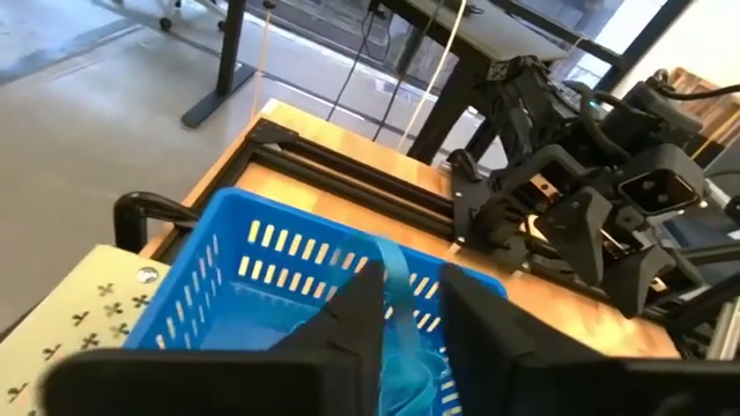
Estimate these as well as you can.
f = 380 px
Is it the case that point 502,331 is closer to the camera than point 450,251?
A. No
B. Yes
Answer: B.
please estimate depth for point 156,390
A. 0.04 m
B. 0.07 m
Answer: A.
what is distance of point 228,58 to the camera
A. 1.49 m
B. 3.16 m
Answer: A.
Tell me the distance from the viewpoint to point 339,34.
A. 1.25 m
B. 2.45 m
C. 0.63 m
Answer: B.
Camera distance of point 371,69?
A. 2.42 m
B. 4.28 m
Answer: A.
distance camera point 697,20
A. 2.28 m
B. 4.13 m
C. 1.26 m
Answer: A.
